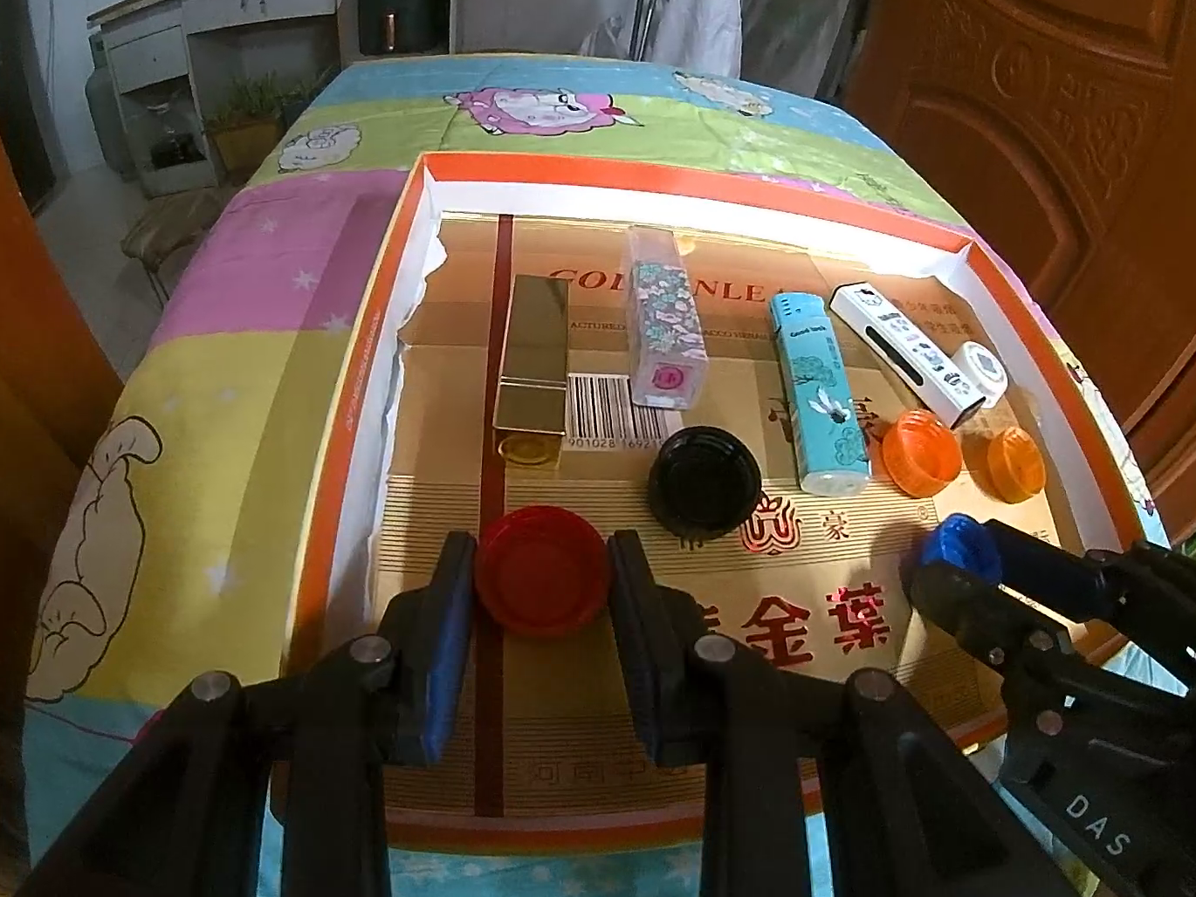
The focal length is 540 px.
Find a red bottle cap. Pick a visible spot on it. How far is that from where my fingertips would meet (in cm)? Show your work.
Where the fingertips would meet: pixel (544, 548), depth ~ 13.1 cm
Red bottle cap: pixel (543, 571), depth ~ 12.3 cm
Ahead = object depth - fingertip depth = 12.3 - 13.1 = -0.8 cm
Right of the fingertips ~ 0.0 cm
Down from the fingertips ~ 0.4 cm
Total distance = sqrt(ahead**2 + right**2 + down**2) = sqrt((-0.8)**2 + 0.0**2 + 0.4**2) = 0.9 cm
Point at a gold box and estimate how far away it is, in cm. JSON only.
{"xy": [534, 353], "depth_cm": 14.7}
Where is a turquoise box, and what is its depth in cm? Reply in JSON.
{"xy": [818, 393], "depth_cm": 15.5}
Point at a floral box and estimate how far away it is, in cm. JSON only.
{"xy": [665, 332], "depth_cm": 15.1}
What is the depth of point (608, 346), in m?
0.176
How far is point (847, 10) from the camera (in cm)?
77.1
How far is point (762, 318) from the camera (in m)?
0.196
